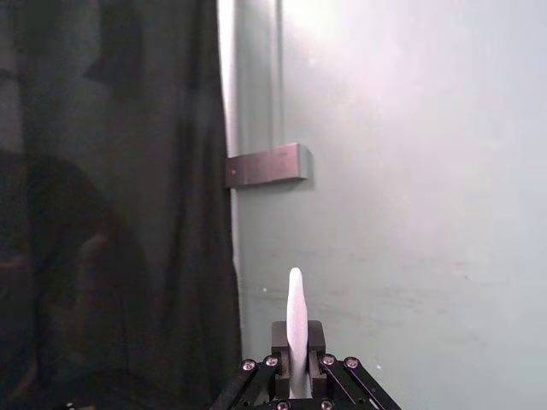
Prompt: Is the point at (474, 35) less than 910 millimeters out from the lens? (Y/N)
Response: Y

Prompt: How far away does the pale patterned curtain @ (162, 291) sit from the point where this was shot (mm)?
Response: Not in frame

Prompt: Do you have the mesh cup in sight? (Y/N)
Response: N

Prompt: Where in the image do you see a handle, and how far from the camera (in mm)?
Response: (297, 319), 145 millimeters

